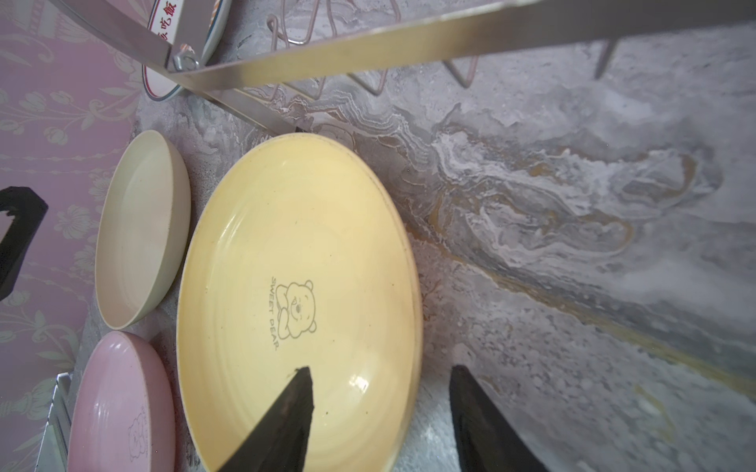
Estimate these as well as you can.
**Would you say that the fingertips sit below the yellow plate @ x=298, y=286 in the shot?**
yes

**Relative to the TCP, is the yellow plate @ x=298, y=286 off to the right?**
no

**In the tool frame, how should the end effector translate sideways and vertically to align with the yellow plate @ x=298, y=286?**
left 5.4 centimetres; down 2.0 centimetres

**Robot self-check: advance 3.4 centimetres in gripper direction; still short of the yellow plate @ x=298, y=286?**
yes

